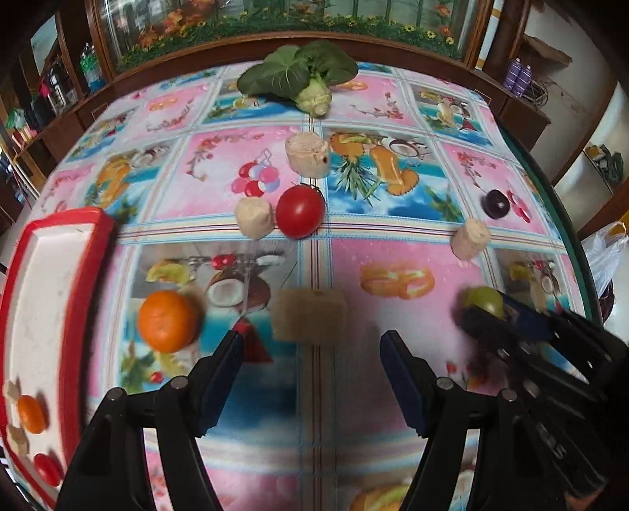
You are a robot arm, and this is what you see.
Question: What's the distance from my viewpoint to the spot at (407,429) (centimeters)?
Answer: 10.9 centimetres, roughly.

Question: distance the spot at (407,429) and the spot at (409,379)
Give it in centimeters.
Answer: The distance is about 6.4 centimetres.

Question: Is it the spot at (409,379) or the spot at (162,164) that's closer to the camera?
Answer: The spot at (409,379).

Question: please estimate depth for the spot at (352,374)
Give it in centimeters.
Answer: Somewhere near 12.3 centimetres.

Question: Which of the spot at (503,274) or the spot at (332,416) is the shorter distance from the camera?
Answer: Going with the spot at (332,416).

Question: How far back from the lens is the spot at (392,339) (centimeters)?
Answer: That's 10.0 centimetres.

